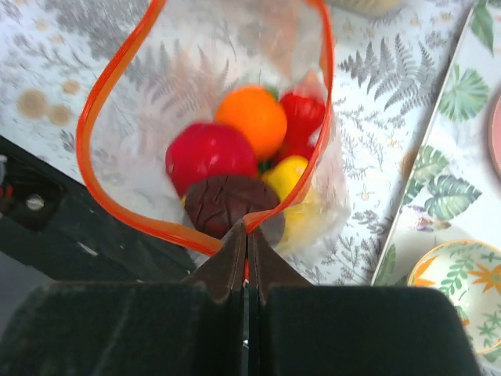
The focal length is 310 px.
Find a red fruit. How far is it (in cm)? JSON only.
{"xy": [206, 150], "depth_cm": 24.2}
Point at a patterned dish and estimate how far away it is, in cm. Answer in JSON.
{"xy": [459, 268], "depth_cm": 36.3}
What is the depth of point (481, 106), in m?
0.383
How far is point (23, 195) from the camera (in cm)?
39.2
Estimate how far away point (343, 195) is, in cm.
38.8
